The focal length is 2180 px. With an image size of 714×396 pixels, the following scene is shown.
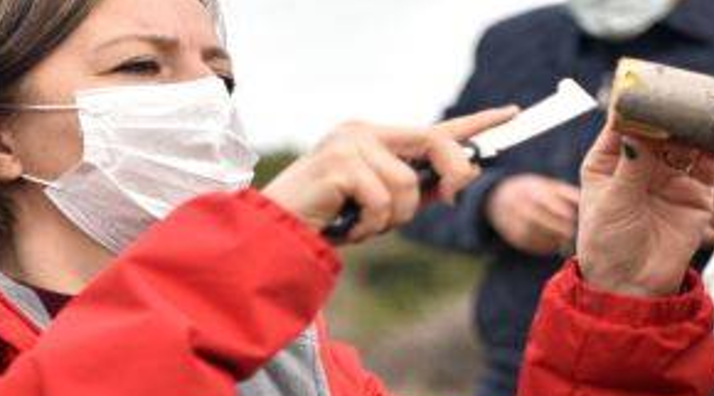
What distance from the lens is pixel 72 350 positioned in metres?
2.24

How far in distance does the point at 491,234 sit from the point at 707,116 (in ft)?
10.1

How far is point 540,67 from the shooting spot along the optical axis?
555cm

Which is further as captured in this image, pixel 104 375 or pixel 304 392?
pixel 304 392

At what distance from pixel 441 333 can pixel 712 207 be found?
1709cm

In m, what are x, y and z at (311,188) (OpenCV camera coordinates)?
(-0.05, -0.01, 2.36)

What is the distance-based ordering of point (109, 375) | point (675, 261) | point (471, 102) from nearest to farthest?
point (109, 375), point (675, 261), point (471, 102)

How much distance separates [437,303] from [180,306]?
21124mm

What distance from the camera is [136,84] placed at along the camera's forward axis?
2757 mm

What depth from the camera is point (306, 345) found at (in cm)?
286

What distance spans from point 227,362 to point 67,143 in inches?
24.1

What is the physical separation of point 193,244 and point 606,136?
2.03 ft

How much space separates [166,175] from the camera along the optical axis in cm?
274

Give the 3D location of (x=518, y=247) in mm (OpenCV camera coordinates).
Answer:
(383, 117, 5170)

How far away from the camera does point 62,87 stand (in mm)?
2778

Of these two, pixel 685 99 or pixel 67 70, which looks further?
pixel 67 70

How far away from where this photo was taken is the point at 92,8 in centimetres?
281

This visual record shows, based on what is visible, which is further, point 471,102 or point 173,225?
point 471,102

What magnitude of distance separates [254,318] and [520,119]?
0.46 m

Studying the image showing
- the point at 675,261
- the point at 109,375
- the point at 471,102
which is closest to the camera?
the point at 109,375

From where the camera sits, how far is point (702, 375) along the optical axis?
103 inches

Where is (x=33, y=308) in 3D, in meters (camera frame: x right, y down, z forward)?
(-0.39, 0.13, 2.61)

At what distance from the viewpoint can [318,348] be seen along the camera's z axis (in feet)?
9.40
